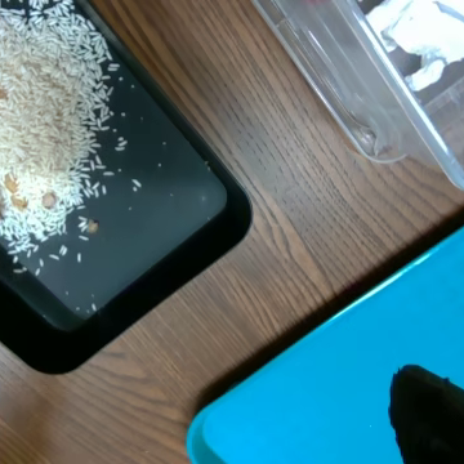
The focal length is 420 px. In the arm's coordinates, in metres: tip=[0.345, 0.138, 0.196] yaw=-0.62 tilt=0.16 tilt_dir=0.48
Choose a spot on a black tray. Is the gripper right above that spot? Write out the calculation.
Black tray: pixel (154, 245)
Spot straight below the gripper: (172, 191)
Gap right in the picture: about -0.013 m
Gap up in the picture: about -0.040 m
Picture right, in the arm's axes = (cos(yaw), sin(yaw)) = (cos(-0.62), sin(-0.62)) = (0.814, -0.581)
Picture up, in the arm's axes = (-sin(yaw), cos(yaw)) = (0.581, 0.814)
Move = gap right * picture right + gap up * picture up = -0.013 * (0.814, -0.581) + (-0.040) * (0.581, 0.814) = (-0.034, -0.025) m
Goal = tip + move = (0.345, 0.138) + (-0.034, -0.025) = (0.311, 0.113) m
Distance to move = sqrt((-0.034)^2 + (-0.025)^2) = 0.042 m
Lined up (within 0.02 m)? 0.042 >= 0.02, so no
